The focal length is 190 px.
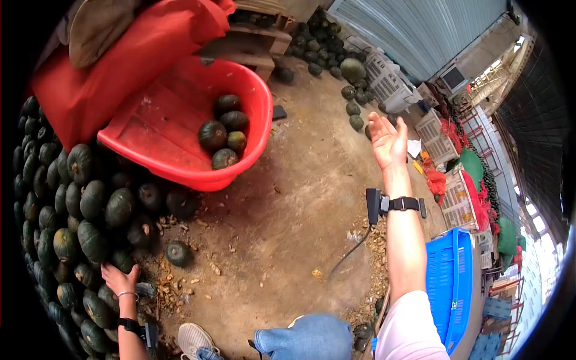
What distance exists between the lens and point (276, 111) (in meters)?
0.84

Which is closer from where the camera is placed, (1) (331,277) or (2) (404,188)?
(2) (404,188)

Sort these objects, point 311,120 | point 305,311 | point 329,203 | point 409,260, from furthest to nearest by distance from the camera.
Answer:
1. point 311,120
2. point 329,203
3. point 305,311
4. point 409,260

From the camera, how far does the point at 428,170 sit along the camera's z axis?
1.44 meters

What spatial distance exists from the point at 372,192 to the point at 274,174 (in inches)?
17.66

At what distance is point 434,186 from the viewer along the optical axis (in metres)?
1.36

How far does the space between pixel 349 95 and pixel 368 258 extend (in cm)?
105.3

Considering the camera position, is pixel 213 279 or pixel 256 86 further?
pixel 256 86

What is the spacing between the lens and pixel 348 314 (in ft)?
1.91

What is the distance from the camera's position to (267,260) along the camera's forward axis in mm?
560

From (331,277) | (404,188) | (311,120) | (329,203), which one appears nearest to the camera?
(404,188)

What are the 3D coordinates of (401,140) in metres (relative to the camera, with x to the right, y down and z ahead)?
(0.222, -0.076, 0.335)

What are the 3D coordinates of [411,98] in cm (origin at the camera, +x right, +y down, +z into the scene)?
(107.9, -72.1, 134.7)

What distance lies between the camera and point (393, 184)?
327 mm

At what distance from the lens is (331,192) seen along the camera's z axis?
807mm

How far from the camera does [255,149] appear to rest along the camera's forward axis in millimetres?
437

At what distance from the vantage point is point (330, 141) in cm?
94.3

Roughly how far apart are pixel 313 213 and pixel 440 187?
1415 millimetres

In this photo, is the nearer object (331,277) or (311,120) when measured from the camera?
(331,277)

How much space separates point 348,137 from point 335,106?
237 millimetres

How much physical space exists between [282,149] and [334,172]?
0.27 m

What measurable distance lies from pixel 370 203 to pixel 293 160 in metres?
0.50

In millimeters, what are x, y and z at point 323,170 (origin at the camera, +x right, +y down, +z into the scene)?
(126, -25, 831)
